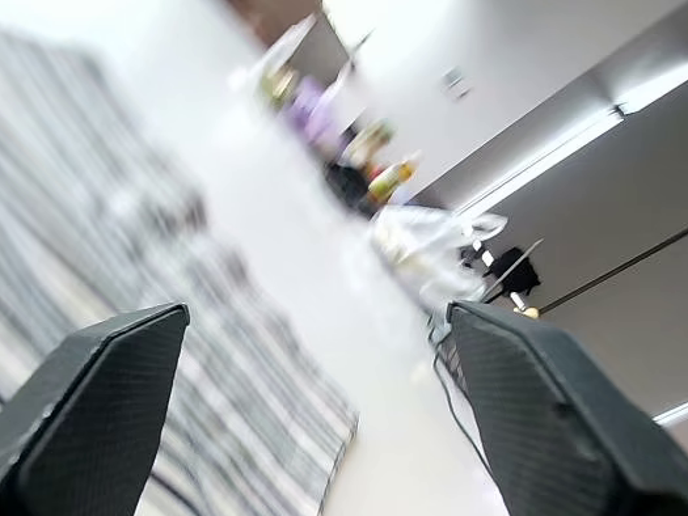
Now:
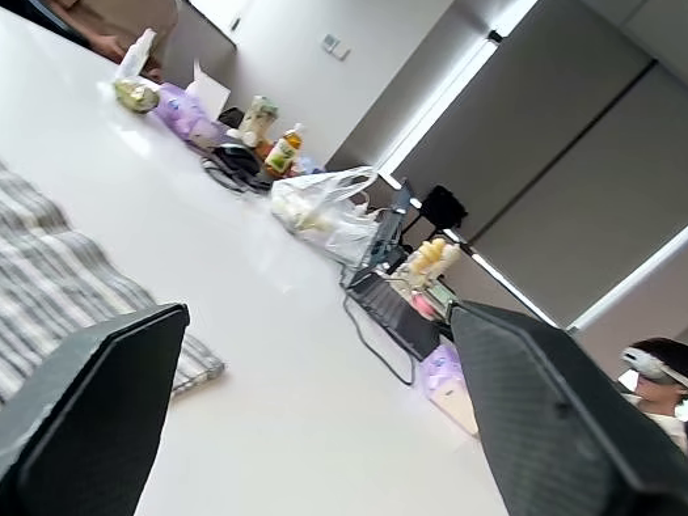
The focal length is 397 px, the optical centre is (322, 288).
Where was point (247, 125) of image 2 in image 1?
[356, 144]
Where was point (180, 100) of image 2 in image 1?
[313, 106]
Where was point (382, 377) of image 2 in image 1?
[466, 469]
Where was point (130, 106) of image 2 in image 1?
[266, 102]
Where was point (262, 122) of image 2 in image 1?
[372, 145]
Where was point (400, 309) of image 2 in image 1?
hidden
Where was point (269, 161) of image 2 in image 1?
[371, 187]
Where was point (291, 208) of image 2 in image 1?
[394, 242]
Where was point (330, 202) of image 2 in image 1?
[439, 246]
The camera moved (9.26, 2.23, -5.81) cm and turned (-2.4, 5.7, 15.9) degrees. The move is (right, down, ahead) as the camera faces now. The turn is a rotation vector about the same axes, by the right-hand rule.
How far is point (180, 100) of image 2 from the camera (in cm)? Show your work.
Same point in image 1: (313, 106)
Lens distortion: small
With the camera's turn undone = (313, 106) rotated by (2.4, -5.7, -15.9) degrees = (219, 98)
Disparity in x = 219 - 180 = 39 px
Pixels from centre = 219 - 322 = -103 px
Depth = (focal length * move right - pixels from centre * move ahead) / disparity = (397 * 9.26 - (-103) * (-5.81)) / 39 = (3676.22 - 598.43) / 39 = 3077.79 / 39 = 78.9 cm
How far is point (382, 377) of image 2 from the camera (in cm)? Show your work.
Same point in image 1: (466, 469)
Lens distortion: small
With the camera's turn undone = (466, 469) rotated by (2.4, -5.7, -15.9) degrees = (460, 405)
Disparity in x = 460 - 382 = 78 px
Pixels from centre = 460 - 322 = 138 px
Depth = (focal length * move right - pixels from centre * move ahead) / disparity = (397 * 9.26 - 138 * (-5.81)) / 78 = (3676.22 - (-801.78)) / 78 = 4478 / 78 = 57.4 cm
